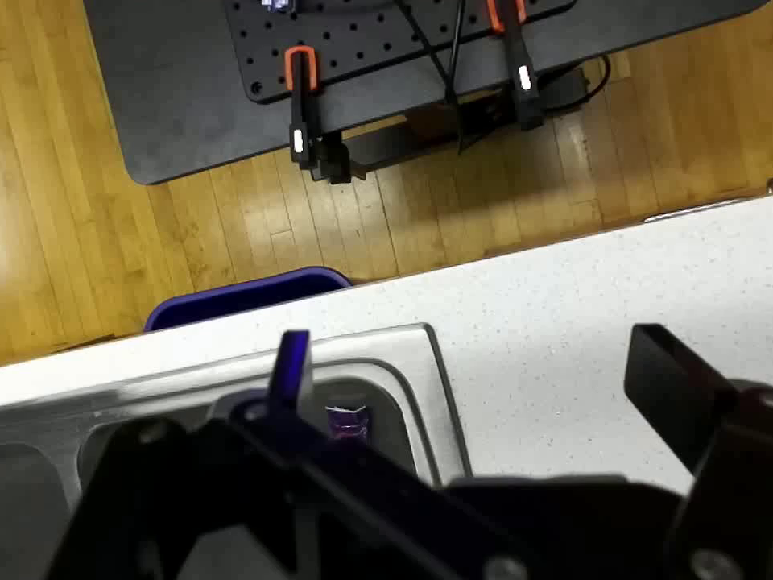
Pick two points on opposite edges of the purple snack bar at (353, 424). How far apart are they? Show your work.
True size: about 4.7 cm
Endpoints: (328, 424), (369, 424)
Size in the image = 369 - 328 = 41 px
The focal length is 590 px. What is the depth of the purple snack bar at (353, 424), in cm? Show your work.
Depth = focal length * true size / size in the image = 590 * 4.7 / 41 = 67.6 cm
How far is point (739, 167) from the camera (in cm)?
123.1
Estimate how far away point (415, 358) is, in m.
0.53
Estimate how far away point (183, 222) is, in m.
1.50
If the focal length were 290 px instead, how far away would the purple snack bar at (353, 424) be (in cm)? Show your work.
Depth = focal length * true size / size in the image = 290 * 4.7 / 41 = 33.2 cm
